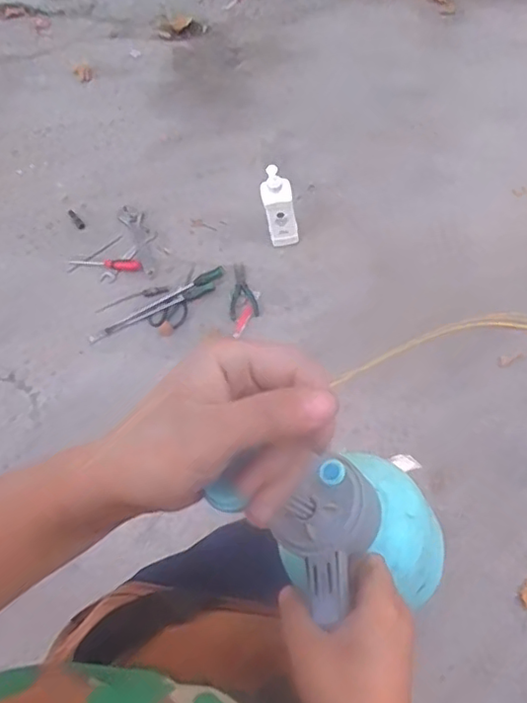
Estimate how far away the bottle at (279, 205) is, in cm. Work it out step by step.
Edges: (271, 164), (286, 246)
Actual span: about 23.7 cm
Span in pixels = sqrt((286 - 271)^2 + (246 - 164)^2) = 83 px
Focal length: about 580 px
Depth = focal length * actual span / span in pixels = 580 * 23.7 / 83 = 165.6 cm
